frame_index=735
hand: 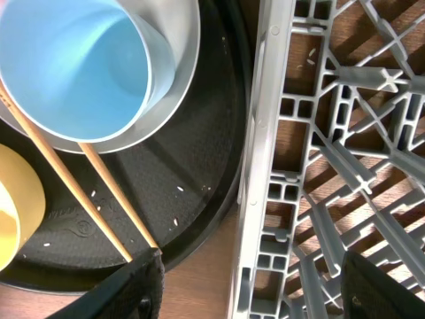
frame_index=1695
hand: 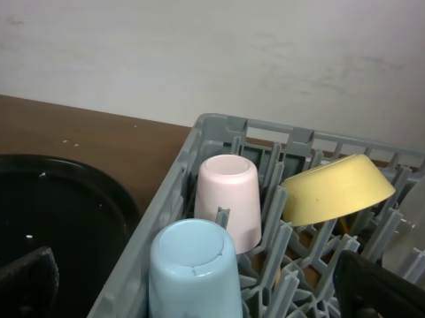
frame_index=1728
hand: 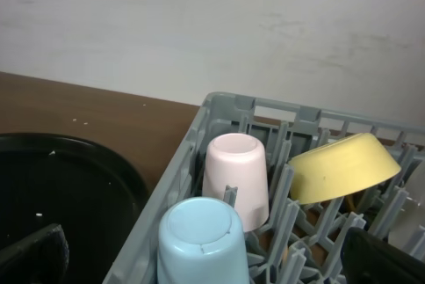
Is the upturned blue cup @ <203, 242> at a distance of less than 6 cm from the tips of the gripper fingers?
nope
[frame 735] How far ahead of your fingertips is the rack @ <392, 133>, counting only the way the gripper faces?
13.5 cm
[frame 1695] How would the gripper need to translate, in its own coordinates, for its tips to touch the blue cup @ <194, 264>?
right by 0.2 cm / down by 6.3 cm / forward by 6.3 cm
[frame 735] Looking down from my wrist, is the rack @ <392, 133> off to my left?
nope
